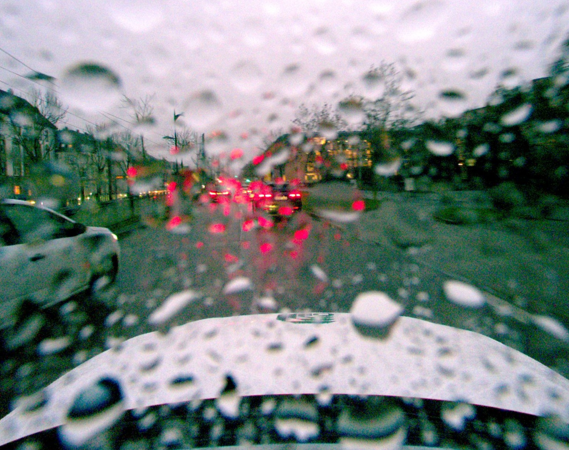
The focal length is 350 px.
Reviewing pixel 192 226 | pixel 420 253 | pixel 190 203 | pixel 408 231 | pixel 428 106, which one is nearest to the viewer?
pixel 420 253

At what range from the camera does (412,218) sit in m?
12.8

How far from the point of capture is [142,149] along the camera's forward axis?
1779cm

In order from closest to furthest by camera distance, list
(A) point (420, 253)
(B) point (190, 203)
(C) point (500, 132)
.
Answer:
(A) point (420, 253) < (C) point (500, 132) < (B) point (190, 203)

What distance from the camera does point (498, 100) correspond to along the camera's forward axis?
2094cm

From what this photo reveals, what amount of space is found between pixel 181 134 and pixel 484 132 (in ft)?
73.1

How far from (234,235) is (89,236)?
246 inches

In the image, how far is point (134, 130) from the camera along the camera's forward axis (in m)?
18.1

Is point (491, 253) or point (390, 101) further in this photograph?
point (390, 101)

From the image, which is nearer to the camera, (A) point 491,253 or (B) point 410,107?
(A) point 491,253

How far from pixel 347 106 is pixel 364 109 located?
1.58 metres

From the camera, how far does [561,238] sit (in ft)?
24.4

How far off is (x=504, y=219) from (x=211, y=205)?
25000mm

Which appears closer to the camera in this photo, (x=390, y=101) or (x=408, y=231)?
(x=408, y=231)

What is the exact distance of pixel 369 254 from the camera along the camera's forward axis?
24.5 feet

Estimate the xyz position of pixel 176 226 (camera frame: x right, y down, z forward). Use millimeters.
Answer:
(-4066, 16, 13798)

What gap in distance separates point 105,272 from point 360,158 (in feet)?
149

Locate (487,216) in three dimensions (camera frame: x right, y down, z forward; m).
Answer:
(6.65, -0.30, 11.29)

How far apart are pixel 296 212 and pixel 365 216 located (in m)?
3.02

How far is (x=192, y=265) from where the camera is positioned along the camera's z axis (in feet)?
23.2

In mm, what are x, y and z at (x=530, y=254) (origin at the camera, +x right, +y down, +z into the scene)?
(4600, 537, 6517)

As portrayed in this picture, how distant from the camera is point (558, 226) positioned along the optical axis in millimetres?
8888

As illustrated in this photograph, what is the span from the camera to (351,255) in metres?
7.52
